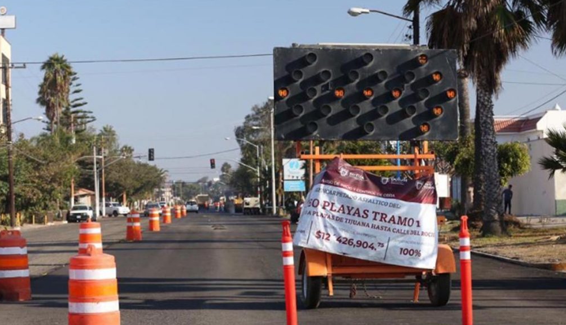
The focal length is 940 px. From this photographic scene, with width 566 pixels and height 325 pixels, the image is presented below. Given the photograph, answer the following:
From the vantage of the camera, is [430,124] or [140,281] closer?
[430,124]

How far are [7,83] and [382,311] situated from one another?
51642mm

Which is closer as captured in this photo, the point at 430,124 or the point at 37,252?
the point at 430,124

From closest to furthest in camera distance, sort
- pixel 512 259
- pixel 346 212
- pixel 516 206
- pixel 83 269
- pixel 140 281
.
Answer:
pixel 83 269
pixel 346 212
pixel 140 281
pixel 512 259
pixel 516 206

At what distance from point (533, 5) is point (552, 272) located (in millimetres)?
11025

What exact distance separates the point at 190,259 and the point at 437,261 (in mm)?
11468

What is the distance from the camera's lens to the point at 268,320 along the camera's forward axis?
12.0 metres

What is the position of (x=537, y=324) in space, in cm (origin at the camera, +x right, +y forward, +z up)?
(300, 1113, -191)

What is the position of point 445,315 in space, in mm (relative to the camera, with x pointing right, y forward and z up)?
(2096, 12170, -1972)

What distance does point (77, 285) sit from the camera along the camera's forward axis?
368 inches

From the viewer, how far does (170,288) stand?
1639cm

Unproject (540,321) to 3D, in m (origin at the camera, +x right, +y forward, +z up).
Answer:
(3.09, 11.33, -1.92)

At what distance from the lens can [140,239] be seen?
32.8 m

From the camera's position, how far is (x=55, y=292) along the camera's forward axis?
627 inches

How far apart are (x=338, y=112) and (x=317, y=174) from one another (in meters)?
1.40

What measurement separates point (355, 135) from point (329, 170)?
187cm

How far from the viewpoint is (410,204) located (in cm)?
1228

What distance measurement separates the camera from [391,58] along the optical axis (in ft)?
46.3

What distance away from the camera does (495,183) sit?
93.7ft

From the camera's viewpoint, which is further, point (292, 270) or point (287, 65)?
point (287, 65)

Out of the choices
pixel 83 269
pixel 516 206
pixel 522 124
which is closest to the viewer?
pixel 83 269

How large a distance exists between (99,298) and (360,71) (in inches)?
243

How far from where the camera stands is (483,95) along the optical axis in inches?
1115
